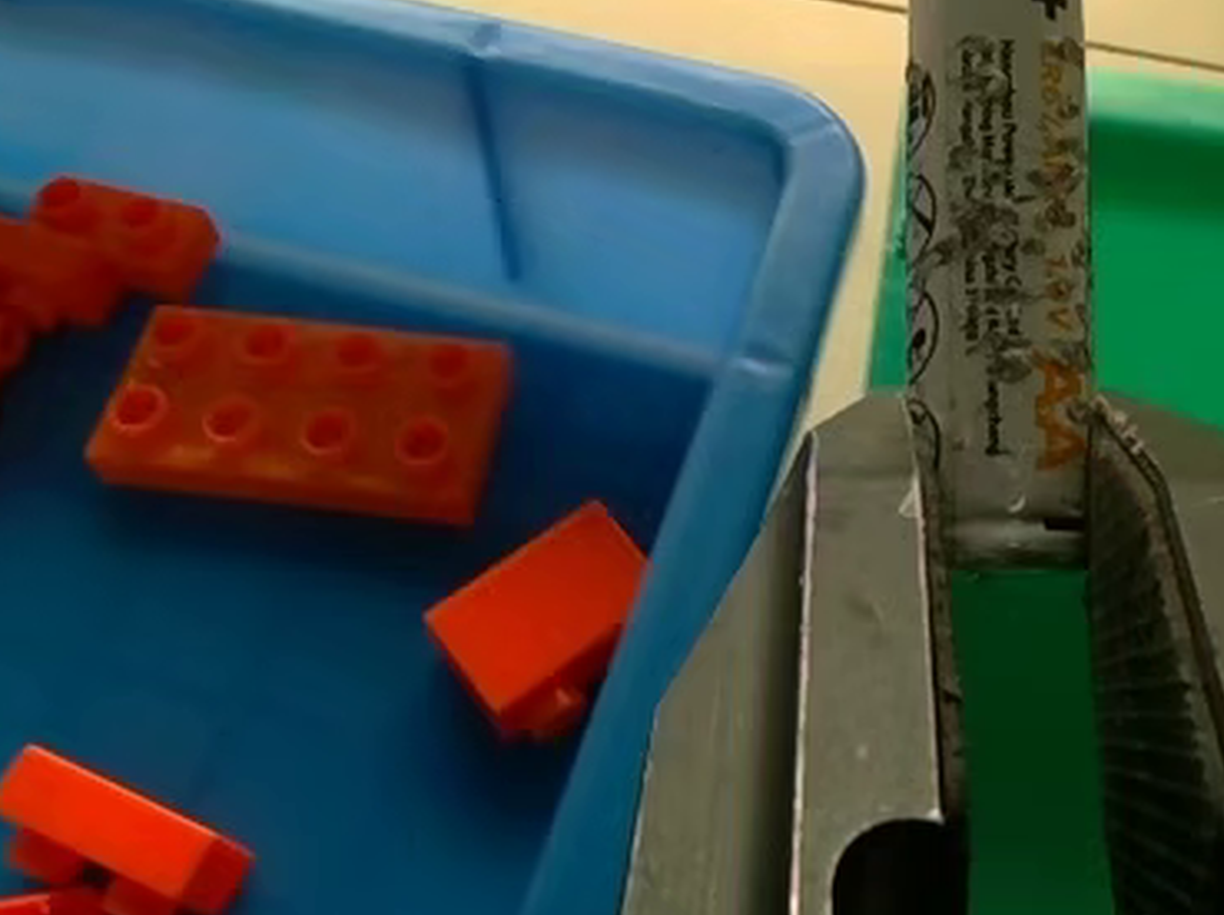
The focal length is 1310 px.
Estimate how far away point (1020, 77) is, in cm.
10.8
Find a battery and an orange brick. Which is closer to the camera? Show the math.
Battery: pixel (1000, 177), depth ≈ 10.5 cm
Orange brick: pixel (233, 406), depth ≈ 21.4 cm
Depths: 10.5 < 21.4
Closer: battery
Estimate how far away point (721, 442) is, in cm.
16.1
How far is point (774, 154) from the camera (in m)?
0.189
